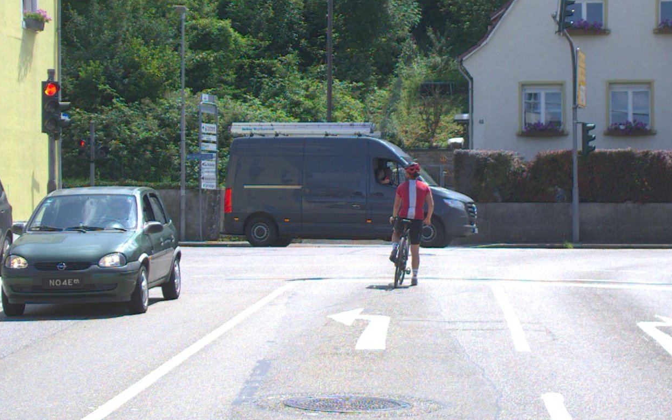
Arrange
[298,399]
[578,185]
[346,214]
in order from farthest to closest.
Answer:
[578,185] → [346,214] → [298,399]

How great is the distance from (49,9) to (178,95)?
2067 cm

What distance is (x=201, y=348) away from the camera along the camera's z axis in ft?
53.8

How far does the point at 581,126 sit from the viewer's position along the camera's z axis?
55.7 metres

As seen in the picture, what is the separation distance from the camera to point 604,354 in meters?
16.7

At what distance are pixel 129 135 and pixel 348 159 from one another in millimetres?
13239

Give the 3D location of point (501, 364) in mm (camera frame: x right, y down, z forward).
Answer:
(1361, 1269, 15482)

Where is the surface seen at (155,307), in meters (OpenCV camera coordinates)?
(-2.02, 1.08, 20.79)

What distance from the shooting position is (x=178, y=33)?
5919 cm

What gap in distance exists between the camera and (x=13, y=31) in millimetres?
34411

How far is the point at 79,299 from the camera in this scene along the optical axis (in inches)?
802

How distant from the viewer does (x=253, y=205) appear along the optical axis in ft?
144

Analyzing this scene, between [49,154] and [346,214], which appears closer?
[49,154]

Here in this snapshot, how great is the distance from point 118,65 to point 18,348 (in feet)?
137

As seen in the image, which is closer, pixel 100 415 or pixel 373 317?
pixel 100 415

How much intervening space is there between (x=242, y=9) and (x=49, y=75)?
37476 millimetres

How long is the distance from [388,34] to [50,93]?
40.1 metres

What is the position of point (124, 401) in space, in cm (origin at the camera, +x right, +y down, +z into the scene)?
(-143, 129, 1258)

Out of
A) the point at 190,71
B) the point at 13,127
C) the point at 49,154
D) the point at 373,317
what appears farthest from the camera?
the point at 190,71

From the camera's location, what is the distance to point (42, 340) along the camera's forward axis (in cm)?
1725

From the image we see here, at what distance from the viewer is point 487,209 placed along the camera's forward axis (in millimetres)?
50773

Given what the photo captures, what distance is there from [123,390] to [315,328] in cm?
558
